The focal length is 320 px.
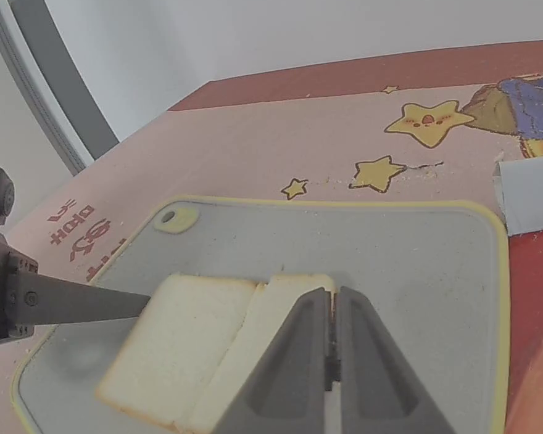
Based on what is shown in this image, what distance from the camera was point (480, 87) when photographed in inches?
8.43

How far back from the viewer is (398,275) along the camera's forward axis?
0.138 meters

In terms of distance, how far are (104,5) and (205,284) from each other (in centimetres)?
86.1

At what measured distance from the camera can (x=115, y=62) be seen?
0.842 metres

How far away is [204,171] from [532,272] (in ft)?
0.890

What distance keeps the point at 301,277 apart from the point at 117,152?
0.443 m

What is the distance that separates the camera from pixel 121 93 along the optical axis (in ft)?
3.125

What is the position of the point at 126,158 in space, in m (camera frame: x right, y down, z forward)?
(-0.211, -0.076, 0.451)

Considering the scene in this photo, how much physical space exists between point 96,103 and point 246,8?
0.988 metres

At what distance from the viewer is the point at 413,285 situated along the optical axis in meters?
0.131

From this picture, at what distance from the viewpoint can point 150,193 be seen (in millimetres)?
323

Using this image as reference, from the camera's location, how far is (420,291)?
128 millimetres

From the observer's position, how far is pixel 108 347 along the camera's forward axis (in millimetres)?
176

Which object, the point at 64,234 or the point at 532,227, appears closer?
the point at 532,227

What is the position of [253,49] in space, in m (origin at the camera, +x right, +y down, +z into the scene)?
(-0.039, -0.275, 0.488)

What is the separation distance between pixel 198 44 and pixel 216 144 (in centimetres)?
33.9

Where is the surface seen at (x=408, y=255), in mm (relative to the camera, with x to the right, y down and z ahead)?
(62, 20, 143)

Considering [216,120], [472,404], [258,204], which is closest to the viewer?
[472,404]

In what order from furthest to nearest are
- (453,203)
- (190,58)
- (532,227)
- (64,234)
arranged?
(190,58) → (64,234) → (453,203) → (532,227)

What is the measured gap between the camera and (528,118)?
0.539ft

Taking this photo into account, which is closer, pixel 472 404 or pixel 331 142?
pixel 472 404

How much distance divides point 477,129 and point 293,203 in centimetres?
13.5

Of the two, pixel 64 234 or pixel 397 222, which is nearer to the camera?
pixel 397 222
